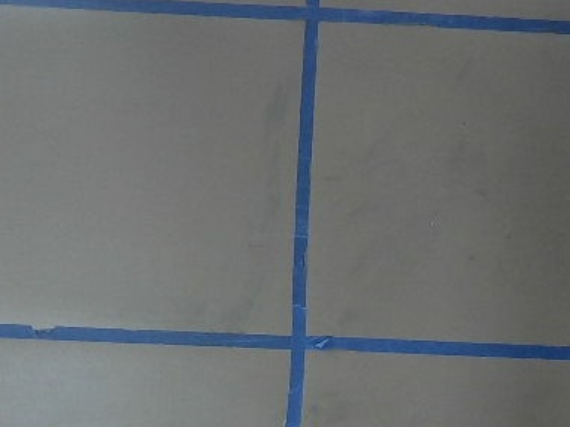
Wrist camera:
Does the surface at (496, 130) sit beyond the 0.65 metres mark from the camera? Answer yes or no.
No
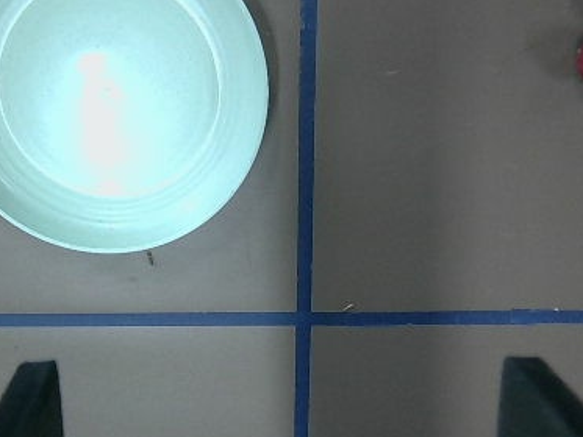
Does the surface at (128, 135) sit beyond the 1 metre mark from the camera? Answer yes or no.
No
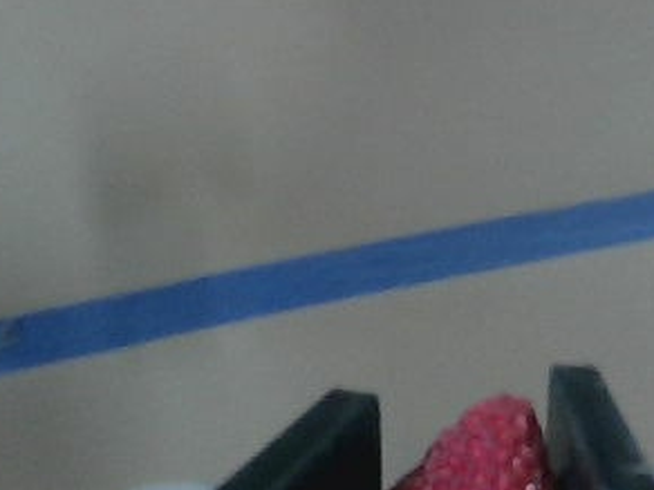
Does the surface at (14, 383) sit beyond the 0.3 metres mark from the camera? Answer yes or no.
No
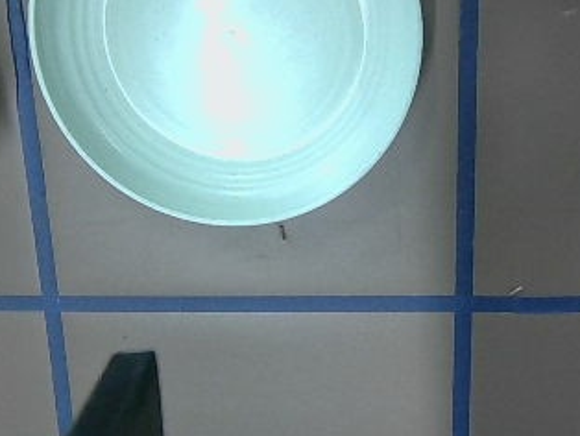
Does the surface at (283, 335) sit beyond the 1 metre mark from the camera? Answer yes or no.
No
